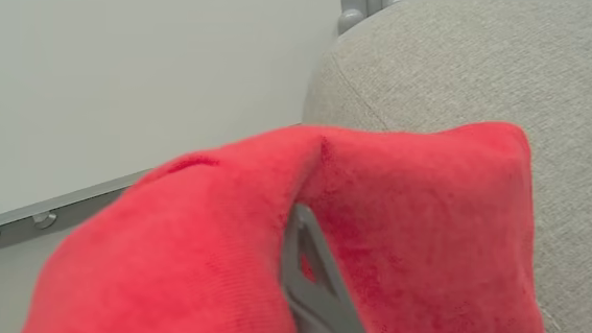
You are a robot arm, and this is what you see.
For the surface at x=375, y=41 versus the surface at x=14, y=64, the deeper object is the surface at x=14, y=64.
Straight-line distance, the surface at x=54, y=231 to the surface at x=426, y=39: 69 centimetres.
The camera depth at the surface at x=54, y=231 is 82 centimetres.
The direct distance between the surface at x=375, y=41 and the surface at x=566, y=16 works out to 13 centimetres.
The surface at x=426, y=39 sits 39 centimetres from the camera.
